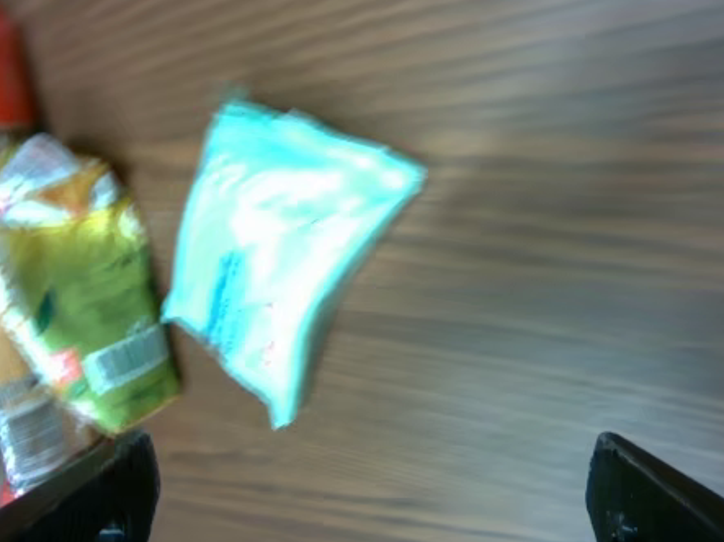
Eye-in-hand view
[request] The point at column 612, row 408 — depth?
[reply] 187 millimetres
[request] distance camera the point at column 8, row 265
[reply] 230 millimetres
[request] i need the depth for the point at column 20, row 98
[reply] 253 millimetres
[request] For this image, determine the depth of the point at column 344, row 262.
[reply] 189 millimetres
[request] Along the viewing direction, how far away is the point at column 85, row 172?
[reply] 231 millimetres
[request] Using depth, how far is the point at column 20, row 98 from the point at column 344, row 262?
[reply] 187 millimetres
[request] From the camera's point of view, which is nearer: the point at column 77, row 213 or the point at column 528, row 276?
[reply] the point at column 528, row 276
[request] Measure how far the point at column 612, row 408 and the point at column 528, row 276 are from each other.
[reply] 56 millimetres
